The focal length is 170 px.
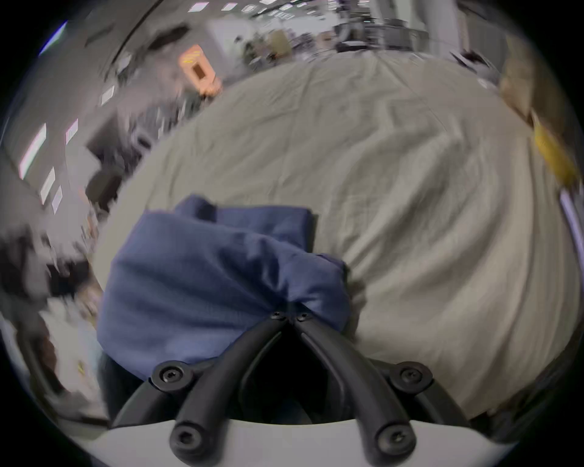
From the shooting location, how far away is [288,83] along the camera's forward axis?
0.213m

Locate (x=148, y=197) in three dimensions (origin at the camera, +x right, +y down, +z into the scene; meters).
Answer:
(-0.222, -0.056, 0.203)

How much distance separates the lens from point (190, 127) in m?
0.266

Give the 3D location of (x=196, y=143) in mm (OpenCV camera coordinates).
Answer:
(-142, -134, 210)

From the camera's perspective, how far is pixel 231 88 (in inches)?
12.50

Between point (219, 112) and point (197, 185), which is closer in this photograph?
point (197, 185)

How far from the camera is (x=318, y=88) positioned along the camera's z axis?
0.177 meters

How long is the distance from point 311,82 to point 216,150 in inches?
6.78

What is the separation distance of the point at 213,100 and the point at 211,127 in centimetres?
19.3

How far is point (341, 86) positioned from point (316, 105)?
6.1 centimetres

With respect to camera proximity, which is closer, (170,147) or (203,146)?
(203,146)

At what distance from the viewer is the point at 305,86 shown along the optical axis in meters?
0.189

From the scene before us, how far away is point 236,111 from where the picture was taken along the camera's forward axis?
0.707 ft

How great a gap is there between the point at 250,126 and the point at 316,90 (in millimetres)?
100

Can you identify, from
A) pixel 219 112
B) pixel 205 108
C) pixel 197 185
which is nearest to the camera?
pixel 197 185

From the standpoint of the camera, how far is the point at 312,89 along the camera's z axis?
17.9cm

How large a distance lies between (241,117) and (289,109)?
0.075 meters

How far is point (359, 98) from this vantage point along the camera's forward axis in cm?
14.5

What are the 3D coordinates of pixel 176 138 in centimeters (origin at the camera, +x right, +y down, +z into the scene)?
(-23.7, -19.6, 26.9)

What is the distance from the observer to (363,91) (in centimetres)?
14.9

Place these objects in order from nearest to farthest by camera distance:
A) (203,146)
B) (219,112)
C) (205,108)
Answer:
(203,146)
(219,112)
(205,108)

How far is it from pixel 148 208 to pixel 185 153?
0.323 feet
